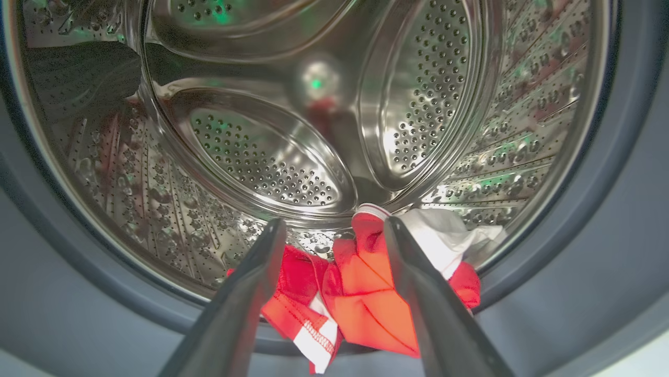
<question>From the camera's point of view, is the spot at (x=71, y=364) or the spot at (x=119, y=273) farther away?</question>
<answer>spot at (x=119, y=273)</answer>
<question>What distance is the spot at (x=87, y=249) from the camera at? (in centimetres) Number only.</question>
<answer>17.9</answer>
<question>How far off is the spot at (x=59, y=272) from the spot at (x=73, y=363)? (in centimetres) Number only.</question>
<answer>5.9</answer>
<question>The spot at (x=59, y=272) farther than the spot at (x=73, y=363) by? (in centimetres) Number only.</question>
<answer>2.1</answer>
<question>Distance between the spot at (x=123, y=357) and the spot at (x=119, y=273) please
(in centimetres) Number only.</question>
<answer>6.5</answer>
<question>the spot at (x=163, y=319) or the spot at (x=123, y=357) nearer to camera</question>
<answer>spot at (x=123, y=357)</answer>
